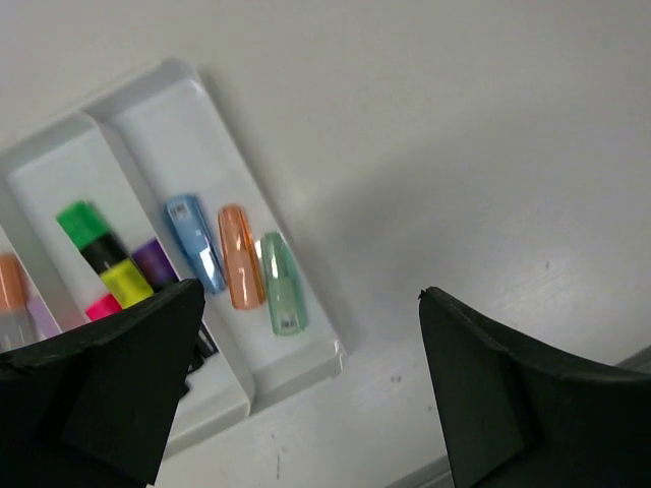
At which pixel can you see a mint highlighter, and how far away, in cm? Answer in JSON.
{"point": [283, 295], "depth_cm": 33.0}

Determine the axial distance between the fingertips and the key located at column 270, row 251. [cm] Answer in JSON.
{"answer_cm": null}

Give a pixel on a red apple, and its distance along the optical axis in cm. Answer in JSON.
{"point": null, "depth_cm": null}

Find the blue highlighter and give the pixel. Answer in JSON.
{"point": [198, 242]}

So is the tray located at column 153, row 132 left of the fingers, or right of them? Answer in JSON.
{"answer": "left"}

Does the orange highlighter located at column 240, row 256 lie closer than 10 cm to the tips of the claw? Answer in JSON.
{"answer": false}

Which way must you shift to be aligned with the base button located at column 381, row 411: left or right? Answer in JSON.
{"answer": null}

